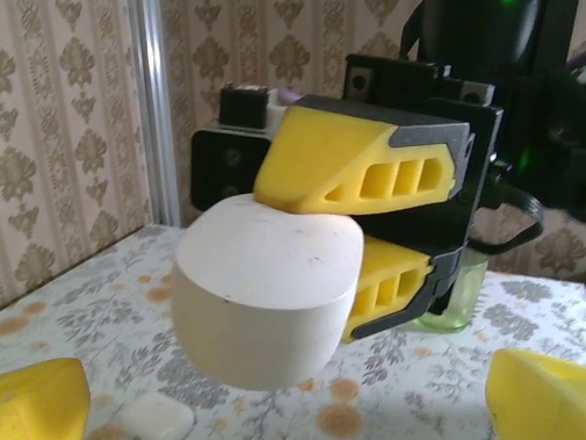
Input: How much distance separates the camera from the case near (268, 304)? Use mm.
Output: 82 millimetres
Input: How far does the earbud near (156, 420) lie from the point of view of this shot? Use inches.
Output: 14.8 inches
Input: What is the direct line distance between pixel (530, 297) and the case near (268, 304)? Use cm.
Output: 60.5 centimetres
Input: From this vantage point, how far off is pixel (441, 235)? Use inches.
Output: 6.8 inches
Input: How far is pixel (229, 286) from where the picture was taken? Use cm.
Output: 8.5 centimetres
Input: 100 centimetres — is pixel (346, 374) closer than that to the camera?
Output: yes
